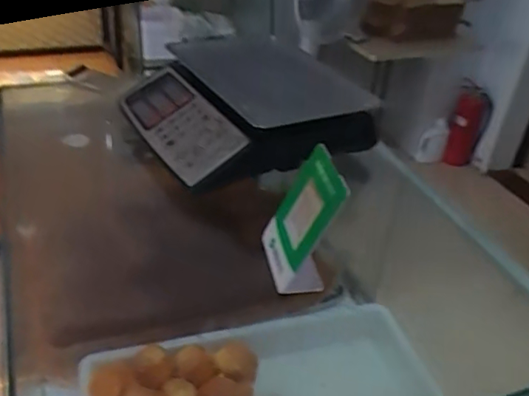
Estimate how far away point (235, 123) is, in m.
0.897
